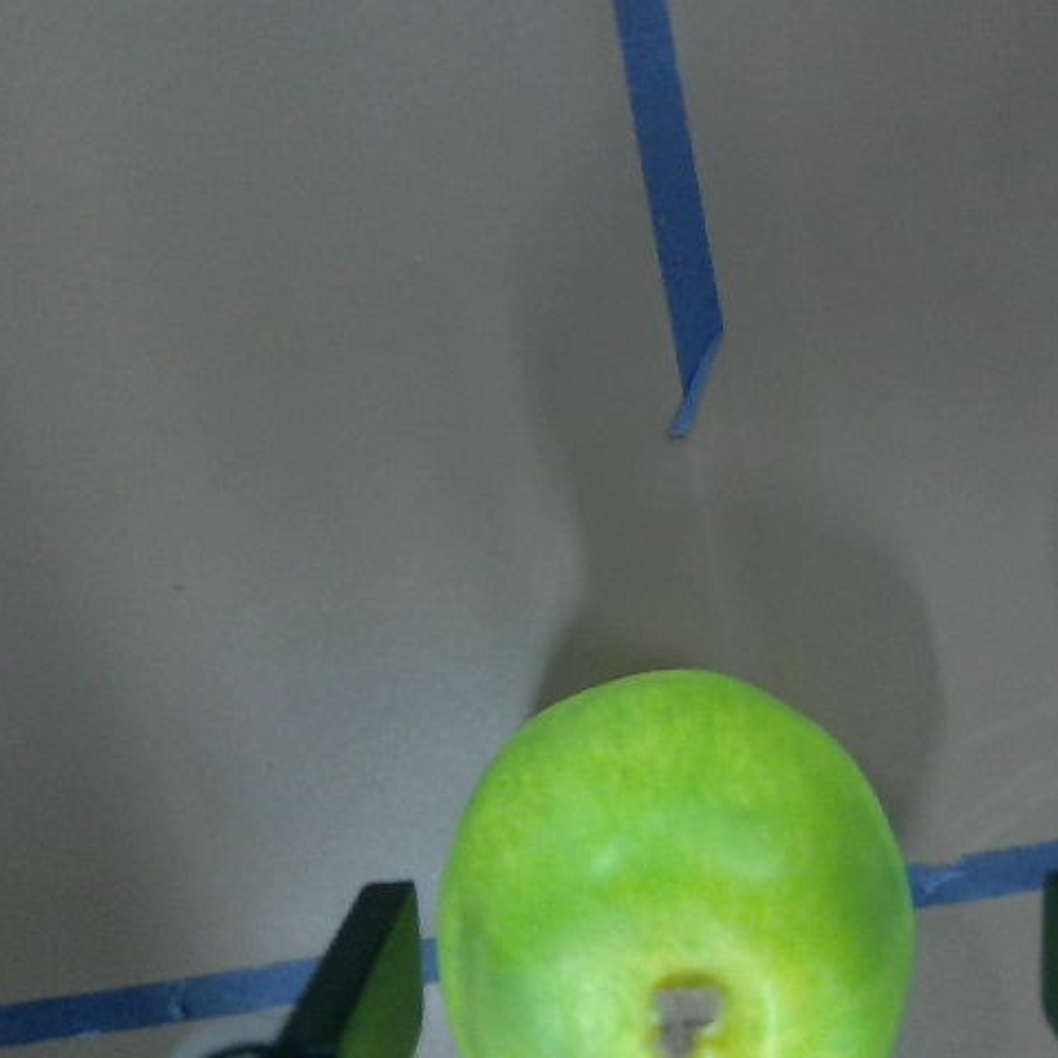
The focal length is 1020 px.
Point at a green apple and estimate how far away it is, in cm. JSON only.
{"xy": [675, 847], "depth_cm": 15.7}
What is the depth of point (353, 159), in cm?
19.5
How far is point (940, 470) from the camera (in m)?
0.197
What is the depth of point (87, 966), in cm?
21.9
